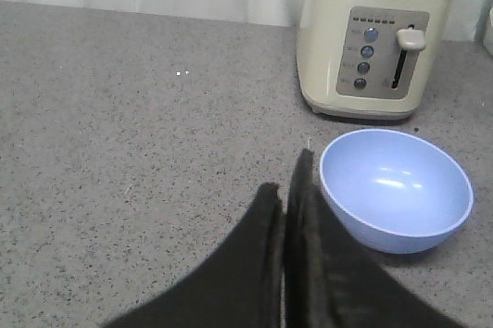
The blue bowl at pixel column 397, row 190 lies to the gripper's right.
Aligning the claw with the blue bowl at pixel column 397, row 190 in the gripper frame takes 10.6 cm right and 15.3 cm down.
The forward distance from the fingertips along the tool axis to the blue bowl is 29.5 cm.
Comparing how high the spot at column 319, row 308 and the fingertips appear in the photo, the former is lower.
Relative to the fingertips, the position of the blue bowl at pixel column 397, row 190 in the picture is higher.
